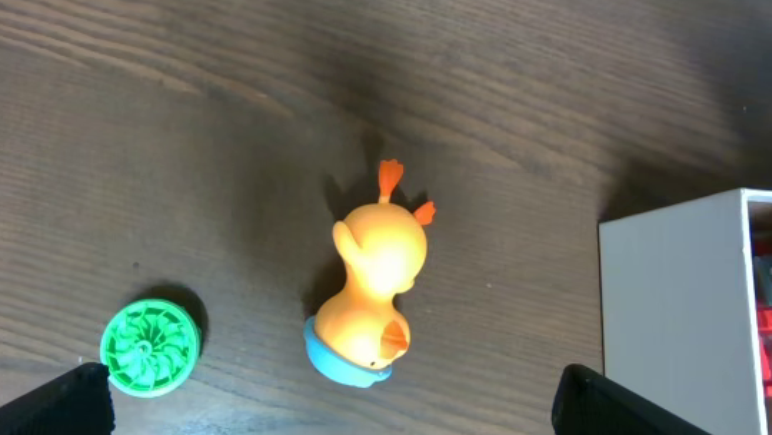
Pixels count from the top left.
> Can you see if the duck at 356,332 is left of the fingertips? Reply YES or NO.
NO
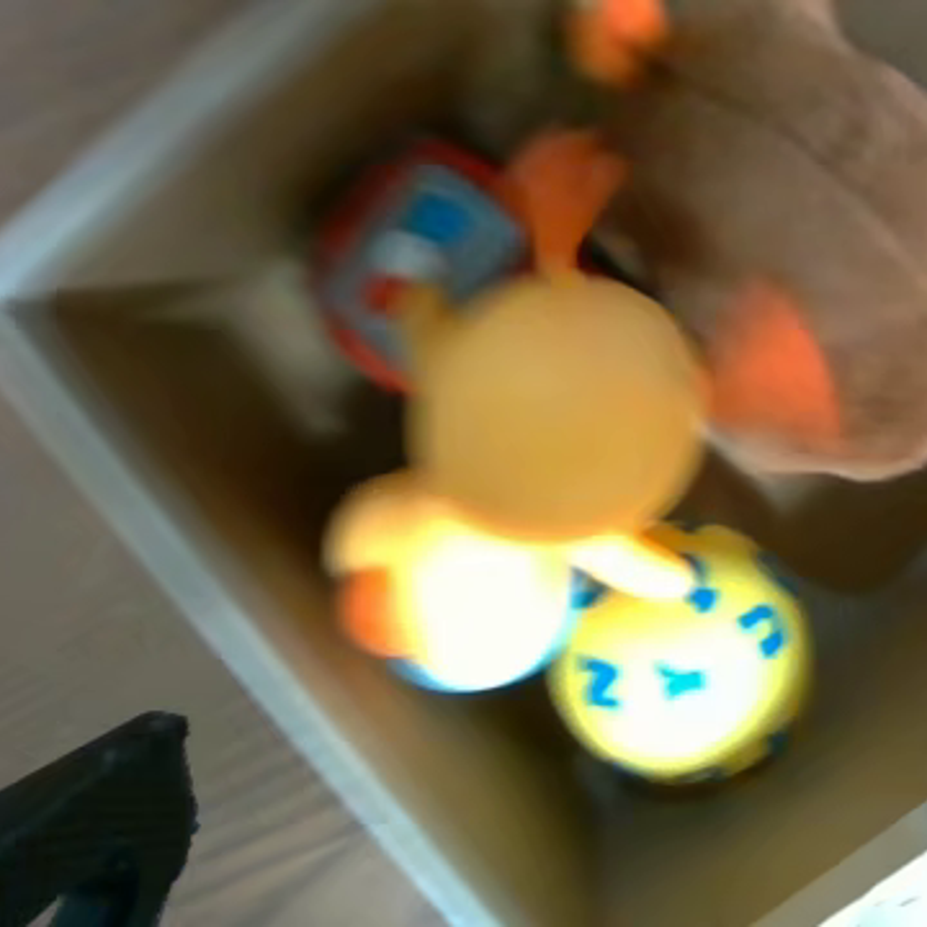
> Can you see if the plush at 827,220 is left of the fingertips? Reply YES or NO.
NO
